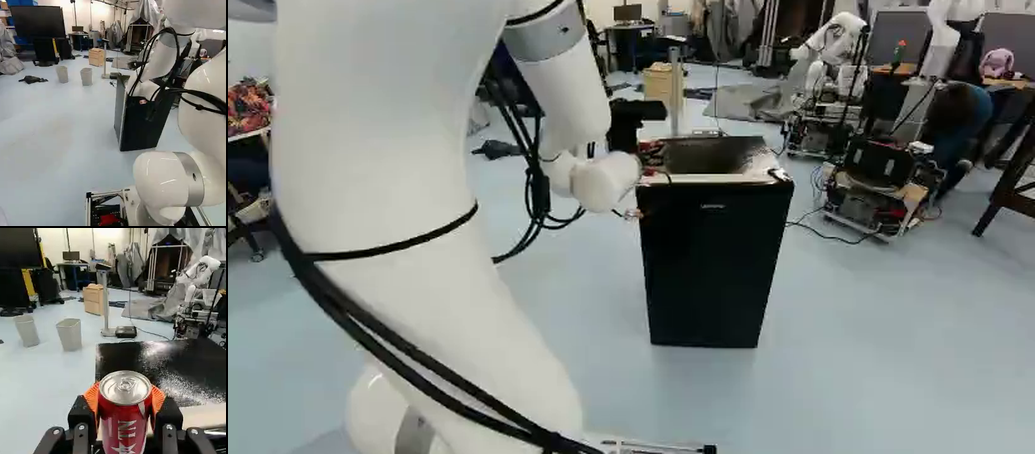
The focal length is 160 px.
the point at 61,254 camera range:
6.91 m
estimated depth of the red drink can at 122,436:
0.16 m
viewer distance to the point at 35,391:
1.49 m
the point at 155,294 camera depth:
5.79 m
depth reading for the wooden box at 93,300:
3.73 m
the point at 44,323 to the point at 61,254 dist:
4.72 m
